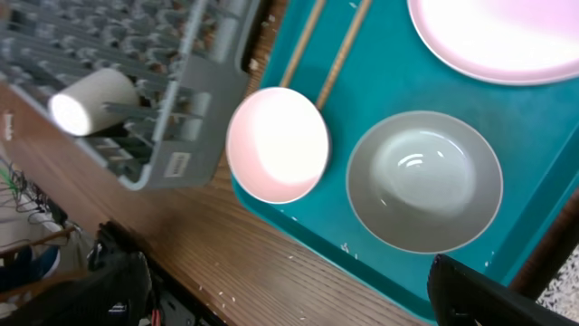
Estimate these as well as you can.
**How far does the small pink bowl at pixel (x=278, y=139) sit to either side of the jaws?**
Roughly 12 mm to the left.

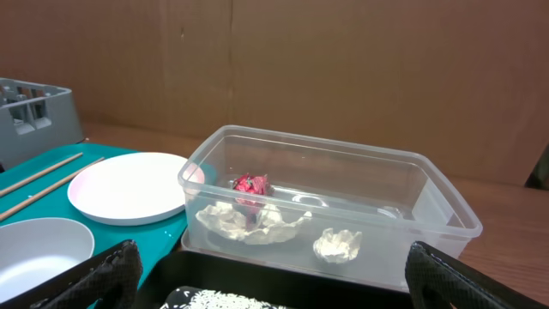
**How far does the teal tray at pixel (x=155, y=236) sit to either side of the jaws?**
Roughly 149 mm to the left.

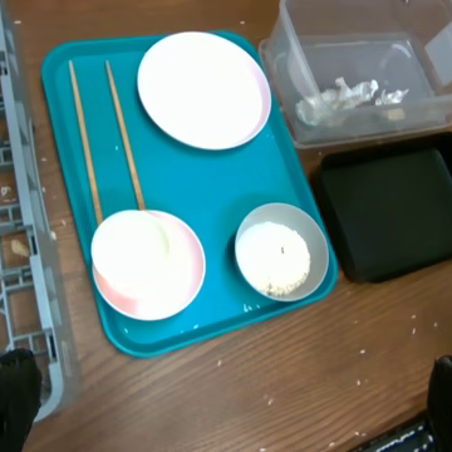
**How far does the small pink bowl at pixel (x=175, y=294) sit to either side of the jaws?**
Roughly 66 mm to the left.

